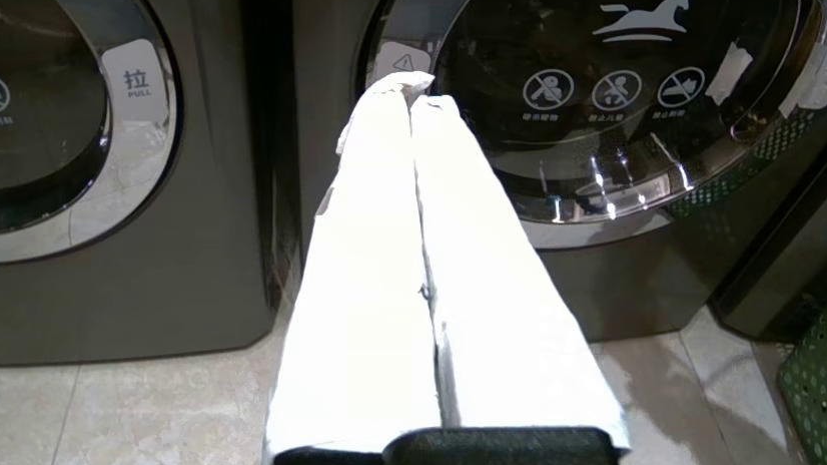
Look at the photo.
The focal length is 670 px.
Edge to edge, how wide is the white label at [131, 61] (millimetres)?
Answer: Probably around 55 millimetres.
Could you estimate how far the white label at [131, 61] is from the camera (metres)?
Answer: Maybe 0.66 metres.
